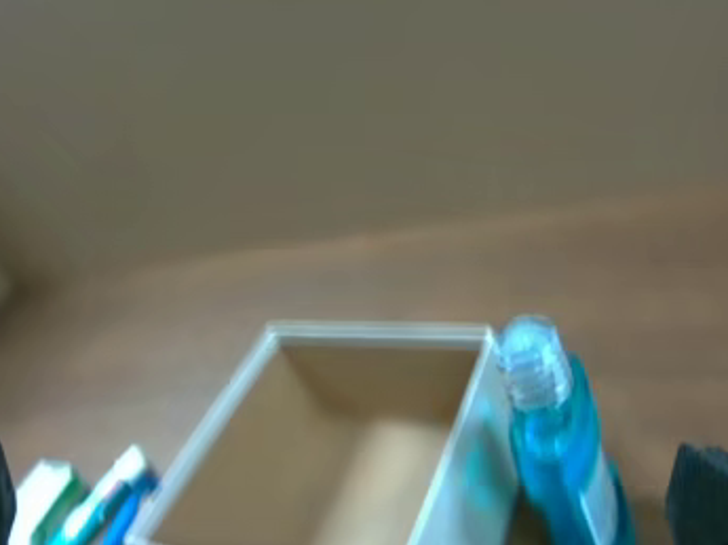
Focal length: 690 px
Tell me which way, left or right, the TCP should go for the blue mouthwash bottle located at x=568, y=476.
A. right B. left
=> A
Ignoring left-right and up-down, how far ahead of the fingers along the approach axis is the blue mouthwash bottle located at x=568, y=476?
A. 17 cm B. 25 cm
=> A
Would the jaws have to travel up or down in the wrist-cam image to be aimed directly at the blue mouthwash bottle located at x=568, y=476?
A. down B. up
=> A
